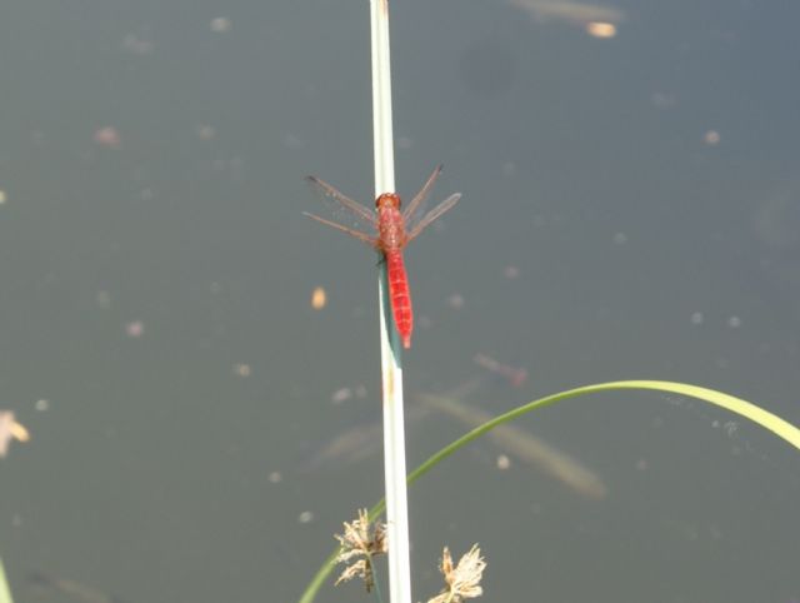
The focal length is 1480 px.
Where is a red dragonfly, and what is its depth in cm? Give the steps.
Position in the image: (389, 237)
Opposite edges: (378, 198), (410, 345)
Size in the image = sqrt((410 - 378)**2 + (345 - 198)**2) = 150 px
Actual size ~ 3.8 cm
Depth = focal length * actual size / size in the image = 1480 * 3.8 / 150 = 37.5 cm
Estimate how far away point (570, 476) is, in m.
0.549
